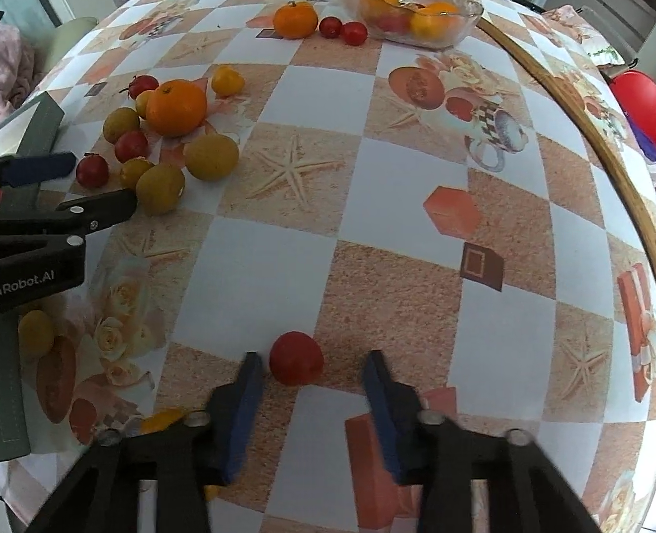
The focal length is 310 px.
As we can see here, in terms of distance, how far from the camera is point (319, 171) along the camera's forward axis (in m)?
0.154

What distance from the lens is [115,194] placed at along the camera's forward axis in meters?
0.127

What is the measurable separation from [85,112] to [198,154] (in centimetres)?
17.5

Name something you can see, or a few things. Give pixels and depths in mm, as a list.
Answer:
- lone red tomato (296, 364): 108 mm

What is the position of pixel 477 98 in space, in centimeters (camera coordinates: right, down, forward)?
(11.2, -12.5, 18.2)

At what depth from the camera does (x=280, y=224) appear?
0.472ft

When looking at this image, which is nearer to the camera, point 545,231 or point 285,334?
point 285,334

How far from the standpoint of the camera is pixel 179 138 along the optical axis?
0.164 metres

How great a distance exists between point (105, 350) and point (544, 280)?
236mm

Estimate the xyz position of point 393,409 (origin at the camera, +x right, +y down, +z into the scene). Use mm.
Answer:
(19, 40, 78)

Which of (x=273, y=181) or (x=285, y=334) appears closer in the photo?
(x=285, y=334)

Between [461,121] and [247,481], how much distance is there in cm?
23.4

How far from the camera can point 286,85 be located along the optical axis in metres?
0.179

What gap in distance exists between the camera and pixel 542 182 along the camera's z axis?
0.160 metres

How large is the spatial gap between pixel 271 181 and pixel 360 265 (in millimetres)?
63

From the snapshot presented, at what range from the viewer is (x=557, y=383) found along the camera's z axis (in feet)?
0.394

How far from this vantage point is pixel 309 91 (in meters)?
0.176
